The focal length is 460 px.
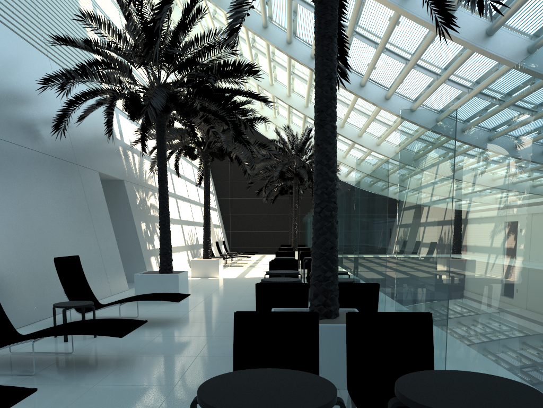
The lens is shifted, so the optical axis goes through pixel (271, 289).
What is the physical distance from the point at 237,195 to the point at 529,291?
1299 inches

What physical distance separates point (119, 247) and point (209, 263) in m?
3.12

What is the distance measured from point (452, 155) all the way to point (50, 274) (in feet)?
24.9

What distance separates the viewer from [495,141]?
3433 millimetres

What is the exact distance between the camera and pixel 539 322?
2822 millimetres

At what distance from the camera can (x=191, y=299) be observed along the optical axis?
10.9 m

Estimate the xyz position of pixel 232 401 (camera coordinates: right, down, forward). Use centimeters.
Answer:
(-18, 50, 209)

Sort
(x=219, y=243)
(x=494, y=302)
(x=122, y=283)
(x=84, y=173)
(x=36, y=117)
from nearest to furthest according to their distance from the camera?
(x=494, y=302) → (x=36, y=117) → (x=84, y=173) → (x=122, y=283) → (x=219, y=243)

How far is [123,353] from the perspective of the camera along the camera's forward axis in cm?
596

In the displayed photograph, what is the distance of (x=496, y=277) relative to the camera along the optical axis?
3411 mm

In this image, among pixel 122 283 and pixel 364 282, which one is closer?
pixel 364 282

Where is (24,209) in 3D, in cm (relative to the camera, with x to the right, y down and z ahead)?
(-454, -148, 849)

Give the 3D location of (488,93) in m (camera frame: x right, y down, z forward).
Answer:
(1.66, -1.50, 3.54)

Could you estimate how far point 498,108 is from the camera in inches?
133

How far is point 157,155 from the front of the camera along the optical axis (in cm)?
1053

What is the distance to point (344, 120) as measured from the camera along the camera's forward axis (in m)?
20.5

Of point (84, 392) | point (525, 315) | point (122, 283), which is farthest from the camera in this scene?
point (122, 283)

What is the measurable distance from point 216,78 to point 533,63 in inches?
327

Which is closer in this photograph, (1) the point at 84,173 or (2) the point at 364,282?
(2) the point at 364,282

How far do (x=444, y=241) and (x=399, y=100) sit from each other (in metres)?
13.2

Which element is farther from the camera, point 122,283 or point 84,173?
point 122,283

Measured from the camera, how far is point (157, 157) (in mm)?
10546

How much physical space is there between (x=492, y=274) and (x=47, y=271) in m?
8.01
